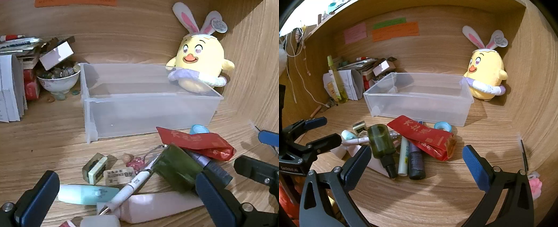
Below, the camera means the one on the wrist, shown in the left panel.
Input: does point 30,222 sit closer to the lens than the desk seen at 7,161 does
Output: Yes
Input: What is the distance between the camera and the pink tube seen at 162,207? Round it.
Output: Approximately 6 in
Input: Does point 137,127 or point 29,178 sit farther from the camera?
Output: Point 137,127
